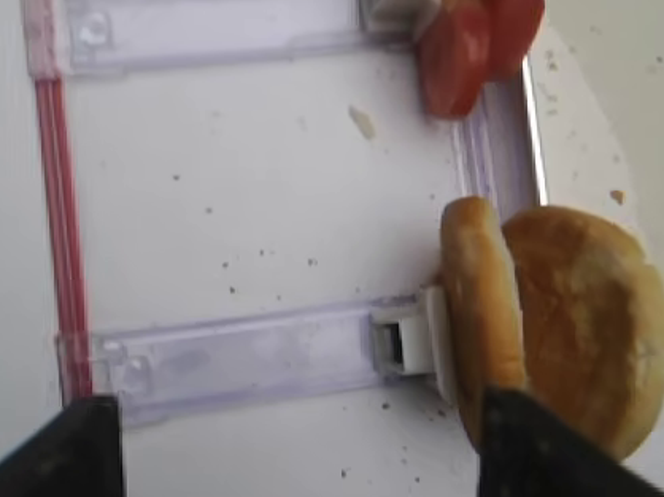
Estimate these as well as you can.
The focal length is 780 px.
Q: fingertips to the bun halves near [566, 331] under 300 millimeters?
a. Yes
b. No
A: a.
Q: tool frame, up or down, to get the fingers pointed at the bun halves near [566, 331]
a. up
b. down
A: b.
